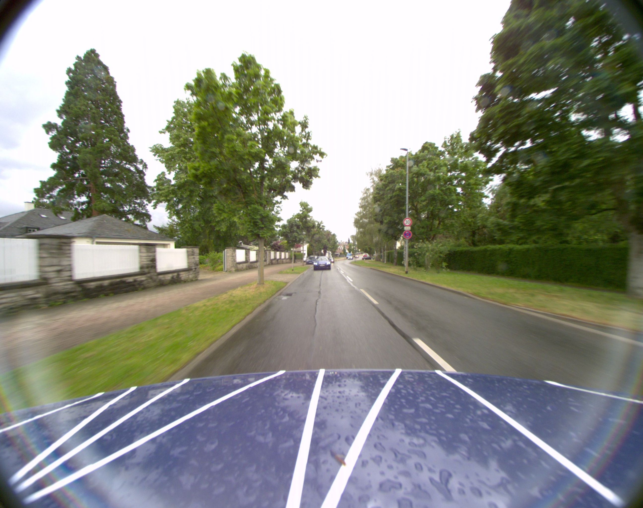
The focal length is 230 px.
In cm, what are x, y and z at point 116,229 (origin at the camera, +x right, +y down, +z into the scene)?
(-1500, -199, 1646)

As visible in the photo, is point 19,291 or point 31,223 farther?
point 31,223

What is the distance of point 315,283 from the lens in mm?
12686

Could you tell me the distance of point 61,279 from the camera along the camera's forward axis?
248 inches

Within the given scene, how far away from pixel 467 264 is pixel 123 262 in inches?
983

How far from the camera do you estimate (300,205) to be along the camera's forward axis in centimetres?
3104

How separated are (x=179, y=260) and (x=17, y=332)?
24.9ft

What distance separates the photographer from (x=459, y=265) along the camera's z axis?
2278 cm

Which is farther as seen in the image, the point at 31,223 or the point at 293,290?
the point at 31,223

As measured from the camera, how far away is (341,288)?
11.4 meters

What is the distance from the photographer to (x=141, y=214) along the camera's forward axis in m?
27.6

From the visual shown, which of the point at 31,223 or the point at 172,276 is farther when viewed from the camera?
the point at 31,223

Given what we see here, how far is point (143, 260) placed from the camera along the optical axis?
30.1 feet

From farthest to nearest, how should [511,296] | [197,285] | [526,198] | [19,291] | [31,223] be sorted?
[31,223], [197,285], [511,296], [526,198], [19,291]

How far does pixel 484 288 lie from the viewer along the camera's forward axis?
1019 cm

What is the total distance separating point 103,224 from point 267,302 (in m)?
16.3

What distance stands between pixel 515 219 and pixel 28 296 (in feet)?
49.4

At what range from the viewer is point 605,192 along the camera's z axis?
5980 millimetres

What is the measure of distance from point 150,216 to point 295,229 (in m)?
23.3

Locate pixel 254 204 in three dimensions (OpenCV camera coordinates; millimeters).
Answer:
(-3029, -2297, 9960)

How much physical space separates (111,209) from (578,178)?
34714mm

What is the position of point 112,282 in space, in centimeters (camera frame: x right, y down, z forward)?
(-723, 90, 777)

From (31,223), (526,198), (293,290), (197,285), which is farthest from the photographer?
(31,223)
